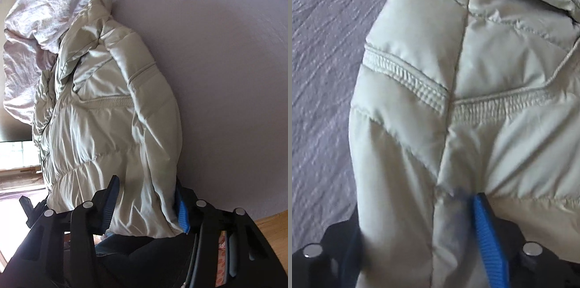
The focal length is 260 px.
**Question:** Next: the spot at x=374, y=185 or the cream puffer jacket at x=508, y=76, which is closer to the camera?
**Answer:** spot at x=374, y=185

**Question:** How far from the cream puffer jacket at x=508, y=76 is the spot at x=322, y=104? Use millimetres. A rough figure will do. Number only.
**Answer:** 104

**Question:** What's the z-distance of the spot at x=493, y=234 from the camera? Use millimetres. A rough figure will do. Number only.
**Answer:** 91

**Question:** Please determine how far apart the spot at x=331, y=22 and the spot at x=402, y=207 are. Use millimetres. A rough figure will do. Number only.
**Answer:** 127

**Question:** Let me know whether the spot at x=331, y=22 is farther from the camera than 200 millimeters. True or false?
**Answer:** false

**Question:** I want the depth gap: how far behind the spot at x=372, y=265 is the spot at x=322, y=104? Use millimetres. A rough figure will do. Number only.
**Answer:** 41

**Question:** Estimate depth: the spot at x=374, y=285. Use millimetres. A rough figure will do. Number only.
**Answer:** 93

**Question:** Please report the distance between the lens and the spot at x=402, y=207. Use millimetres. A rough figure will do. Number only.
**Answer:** 104

